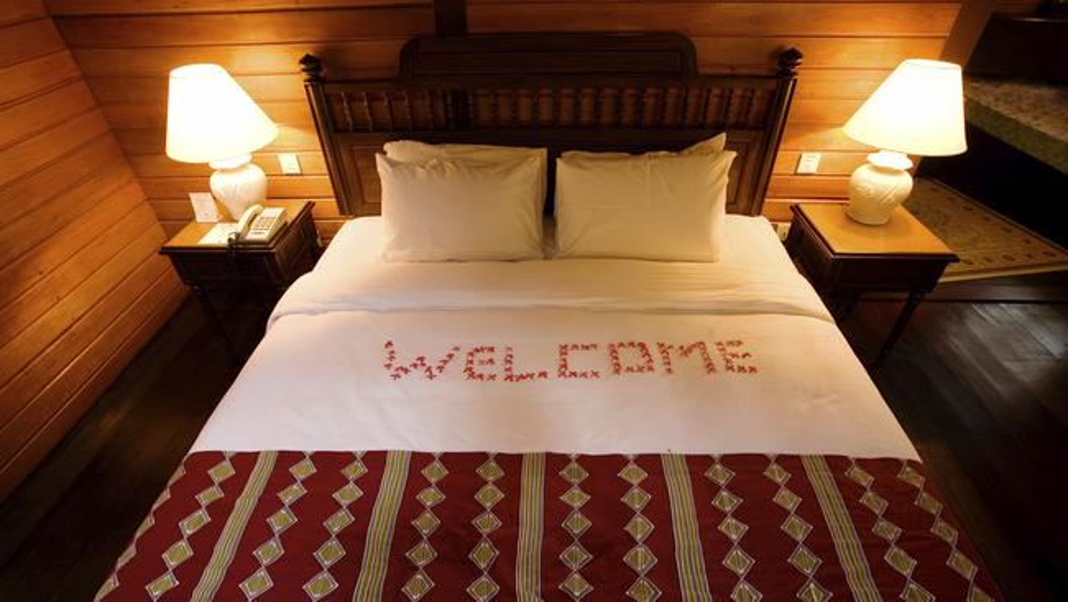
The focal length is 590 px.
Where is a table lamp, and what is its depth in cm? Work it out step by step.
Location: (904, 130)
Edges: (855, 219), (945, 63)
Apparent span = sqrt((945 - 855)^2 + (219 - 63)^2) = 180 px
Physical span: about 63.1 cm
Depth = focal length * physical span / apparent span = 590 * 63.1 / 180 = 206.8 cm
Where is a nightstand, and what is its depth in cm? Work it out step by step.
Location: (866, 259)
Edges: (789, 236), (937, 282)
Apparent span = sqrt((937 - 789)^2 + (282 - 236)^2) = 155 px
Physical span: about 59.7 cm
Depth = focal length * physical span / apparent span = 590 * 59.7 / 155 = 227.2 cm
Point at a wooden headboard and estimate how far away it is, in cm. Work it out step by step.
Location: (552, 102)
Edges: (311, 107), (789, 102)
Apparent span = sqrt((789 - 311)^2 + (107 - 102)^2) = 478 px
Physical span: about 189.8 cm
Depth = focal length * physical span / apparent span = 590 * 189.8 / 478 = 234.3 cm
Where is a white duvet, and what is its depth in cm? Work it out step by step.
Location: (559, 362)
Edges: (248, 362), (865, 372)
Apparent span = sqrt((865 - 248)^2 + (372 - 362)^2) = 617 px
Physical span: about 186.2 cm
Depth = focal length * physical span / apparent span = 590 * 186.2 / 617 = 178.1 cm
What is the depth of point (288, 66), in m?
2.339
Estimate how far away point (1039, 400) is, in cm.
242.4
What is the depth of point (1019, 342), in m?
2.688
